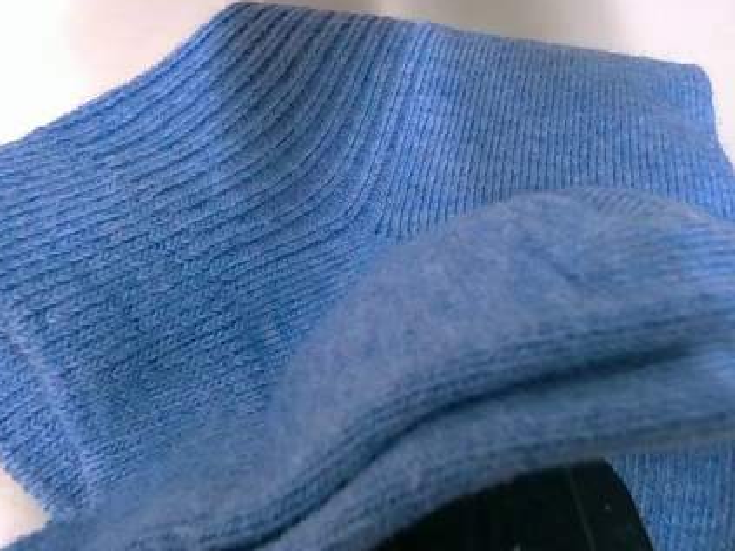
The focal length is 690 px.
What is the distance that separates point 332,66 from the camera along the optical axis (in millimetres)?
121

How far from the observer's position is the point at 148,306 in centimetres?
9.6

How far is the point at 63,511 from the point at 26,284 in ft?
0.102

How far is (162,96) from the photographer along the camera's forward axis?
113 millimetres

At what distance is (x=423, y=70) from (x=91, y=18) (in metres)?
0.090

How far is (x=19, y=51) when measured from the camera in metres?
0.160

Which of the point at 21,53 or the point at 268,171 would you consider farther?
the point at 21,53

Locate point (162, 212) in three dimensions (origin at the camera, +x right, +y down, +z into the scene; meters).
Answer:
(-0.030, -0.009, 0.102)

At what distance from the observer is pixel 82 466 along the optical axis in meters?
0.091

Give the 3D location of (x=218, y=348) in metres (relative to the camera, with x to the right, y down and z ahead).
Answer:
(-0.021, 0.010, 0.097)

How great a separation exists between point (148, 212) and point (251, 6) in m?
0.046

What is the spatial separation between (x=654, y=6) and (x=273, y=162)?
0.373ft

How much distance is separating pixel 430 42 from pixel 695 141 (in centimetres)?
5.1

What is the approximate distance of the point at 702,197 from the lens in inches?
4.35

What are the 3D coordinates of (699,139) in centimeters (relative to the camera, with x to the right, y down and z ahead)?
(5.9, -2.4, 12.1)

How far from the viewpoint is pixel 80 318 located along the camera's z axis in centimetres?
9.2

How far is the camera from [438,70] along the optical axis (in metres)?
0.125

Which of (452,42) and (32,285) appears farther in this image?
(452,42)

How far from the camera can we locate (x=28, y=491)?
0.309 ft
